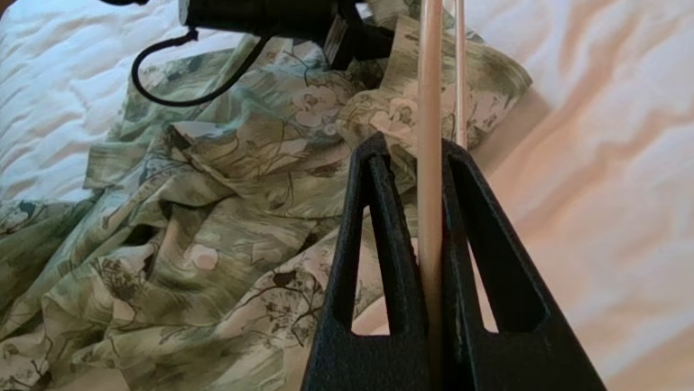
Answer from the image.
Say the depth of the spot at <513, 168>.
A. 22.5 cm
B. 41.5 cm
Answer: B.
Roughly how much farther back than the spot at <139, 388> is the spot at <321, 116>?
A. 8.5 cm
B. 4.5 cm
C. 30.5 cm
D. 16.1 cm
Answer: A.
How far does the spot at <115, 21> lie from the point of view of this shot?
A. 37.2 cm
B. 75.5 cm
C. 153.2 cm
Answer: B.
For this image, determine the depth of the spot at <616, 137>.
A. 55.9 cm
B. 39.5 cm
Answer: B.
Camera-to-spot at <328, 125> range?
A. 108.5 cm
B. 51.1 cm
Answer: B.
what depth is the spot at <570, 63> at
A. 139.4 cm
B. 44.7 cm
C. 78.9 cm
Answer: B.
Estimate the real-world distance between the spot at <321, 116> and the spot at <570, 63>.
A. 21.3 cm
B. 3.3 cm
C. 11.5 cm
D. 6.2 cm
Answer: A.
